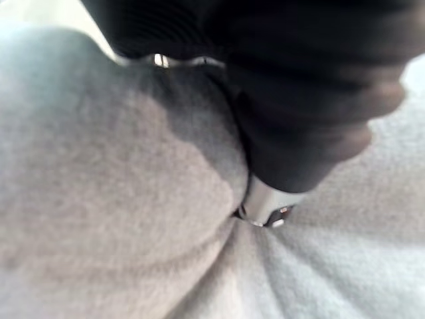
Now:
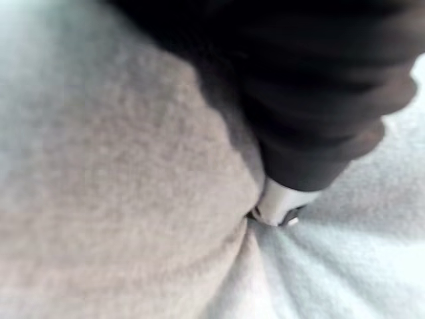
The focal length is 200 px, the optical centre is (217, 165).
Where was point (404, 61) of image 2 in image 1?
on the gripper
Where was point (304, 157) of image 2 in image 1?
on the gripper
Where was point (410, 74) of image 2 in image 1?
on the gripper
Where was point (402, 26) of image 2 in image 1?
on the gripper
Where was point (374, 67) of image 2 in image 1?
on the gripper
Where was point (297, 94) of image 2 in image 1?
on the gripper
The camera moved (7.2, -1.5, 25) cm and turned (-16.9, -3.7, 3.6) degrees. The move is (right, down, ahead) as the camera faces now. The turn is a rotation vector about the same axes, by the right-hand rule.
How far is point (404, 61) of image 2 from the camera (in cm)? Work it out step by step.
Same point in image 1: it moves with the camera, so can't triangulate
Depth by eye ≈ 4.0 cm
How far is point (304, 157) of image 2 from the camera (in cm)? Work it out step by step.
Same point in image 1: it moves with the camera, so can't triangulate
Depth by eye ≈ 6.2 cm
